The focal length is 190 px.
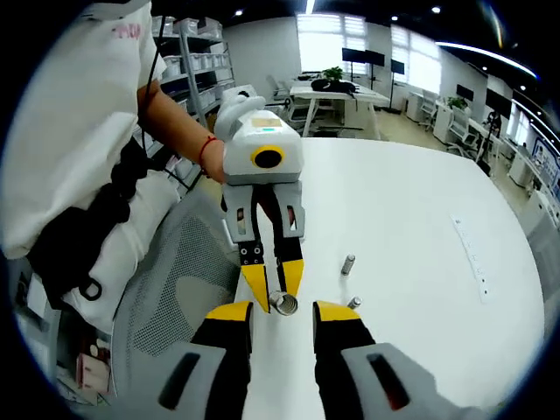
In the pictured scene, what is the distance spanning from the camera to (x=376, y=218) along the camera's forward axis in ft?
1.38

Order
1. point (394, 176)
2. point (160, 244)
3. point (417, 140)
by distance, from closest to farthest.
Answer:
1. point (160, 244)
2. point (394, 176)
3. point (417, 140)

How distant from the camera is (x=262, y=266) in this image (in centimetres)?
16.6

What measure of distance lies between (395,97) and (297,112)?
3297 mm

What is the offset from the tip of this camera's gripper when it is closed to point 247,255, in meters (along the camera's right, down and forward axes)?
(-0.038, -0.025, 0.042)

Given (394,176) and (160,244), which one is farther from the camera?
(394,176)

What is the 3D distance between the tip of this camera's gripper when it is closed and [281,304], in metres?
0.01

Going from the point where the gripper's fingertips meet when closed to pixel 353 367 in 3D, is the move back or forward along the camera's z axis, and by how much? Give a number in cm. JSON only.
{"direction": "back", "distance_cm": 8.1}

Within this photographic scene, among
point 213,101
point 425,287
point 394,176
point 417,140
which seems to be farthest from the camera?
point 417,140

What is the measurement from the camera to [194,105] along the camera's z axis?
1680 mm

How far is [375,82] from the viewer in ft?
10.42

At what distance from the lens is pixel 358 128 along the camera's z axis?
2601 mm

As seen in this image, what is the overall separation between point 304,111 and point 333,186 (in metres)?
2.09

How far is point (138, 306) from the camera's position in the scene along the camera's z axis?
19.2cm

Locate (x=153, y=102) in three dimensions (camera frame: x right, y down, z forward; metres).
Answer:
(-0.229, -0.201, 0.217)

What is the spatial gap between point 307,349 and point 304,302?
0.292 feet

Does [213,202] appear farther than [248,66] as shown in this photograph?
No

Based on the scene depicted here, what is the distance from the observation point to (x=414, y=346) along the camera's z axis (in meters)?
0.21

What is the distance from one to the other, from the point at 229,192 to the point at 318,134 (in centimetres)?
217.4

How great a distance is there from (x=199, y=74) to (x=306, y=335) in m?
2.80

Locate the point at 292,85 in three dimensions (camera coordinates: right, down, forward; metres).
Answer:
(0.134, -1.945, 2.226)

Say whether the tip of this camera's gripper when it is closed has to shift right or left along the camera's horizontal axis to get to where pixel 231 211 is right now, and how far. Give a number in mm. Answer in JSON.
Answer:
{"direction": "left", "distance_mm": 56}

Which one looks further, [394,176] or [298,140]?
[394,176]

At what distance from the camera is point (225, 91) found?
65.07 inches

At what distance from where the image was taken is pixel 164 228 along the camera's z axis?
10.62 inches

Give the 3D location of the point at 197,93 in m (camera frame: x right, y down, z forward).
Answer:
(-1.004, -1.439, 1.619)

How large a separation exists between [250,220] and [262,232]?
251 mm
